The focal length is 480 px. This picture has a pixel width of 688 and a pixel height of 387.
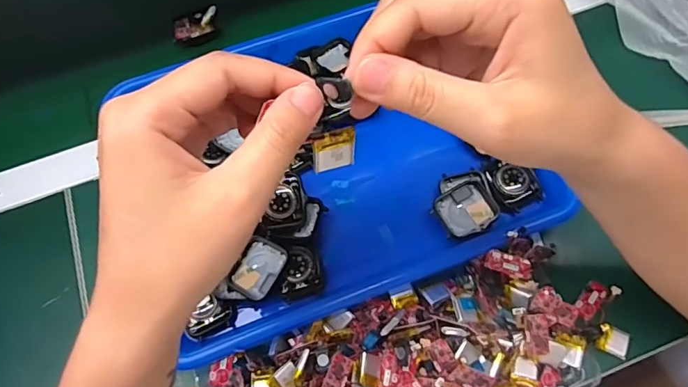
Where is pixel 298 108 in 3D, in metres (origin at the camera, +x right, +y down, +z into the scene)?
(-0.017, -0.032, 0.183)

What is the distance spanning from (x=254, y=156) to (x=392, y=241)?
0.715 feet

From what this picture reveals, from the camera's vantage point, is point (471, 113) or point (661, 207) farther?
point (661, 207)

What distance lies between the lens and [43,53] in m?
1.383

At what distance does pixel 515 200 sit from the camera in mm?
367

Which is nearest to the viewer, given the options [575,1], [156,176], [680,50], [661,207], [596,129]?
[156,176]

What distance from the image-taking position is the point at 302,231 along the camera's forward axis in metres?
0.360

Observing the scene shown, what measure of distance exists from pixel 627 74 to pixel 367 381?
0.362 m

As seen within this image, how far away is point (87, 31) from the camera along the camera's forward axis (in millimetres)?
1420

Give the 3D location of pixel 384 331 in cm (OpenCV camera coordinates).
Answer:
(2.7, 9.3, 32.6)

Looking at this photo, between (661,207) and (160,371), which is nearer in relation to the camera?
(160,371)

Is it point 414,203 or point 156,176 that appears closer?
point 156,176

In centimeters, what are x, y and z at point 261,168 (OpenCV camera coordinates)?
(-2.9, -0.9, 17.2)

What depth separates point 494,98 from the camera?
0.582ft

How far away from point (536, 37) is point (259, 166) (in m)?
0.109

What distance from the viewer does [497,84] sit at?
0.595ft

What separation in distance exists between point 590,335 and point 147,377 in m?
0.288

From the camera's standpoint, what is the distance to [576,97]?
0.593ft

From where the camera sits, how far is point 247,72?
7.16 inches

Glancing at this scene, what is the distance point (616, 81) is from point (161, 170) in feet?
1.445

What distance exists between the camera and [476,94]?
178mm

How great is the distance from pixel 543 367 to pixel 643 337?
0.251 ft

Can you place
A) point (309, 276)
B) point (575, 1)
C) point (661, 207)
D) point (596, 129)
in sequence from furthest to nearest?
point (575, 1)
point (309, 276)
point (661, 207)
point (596, 129)
